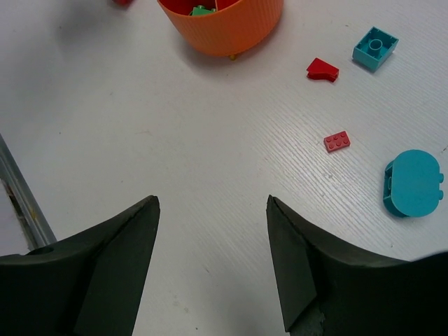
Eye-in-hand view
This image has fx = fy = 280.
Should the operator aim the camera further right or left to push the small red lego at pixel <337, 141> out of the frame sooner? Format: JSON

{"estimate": "left"}

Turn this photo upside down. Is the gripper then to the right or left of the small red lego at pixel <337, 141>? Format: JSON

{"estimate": "right"}

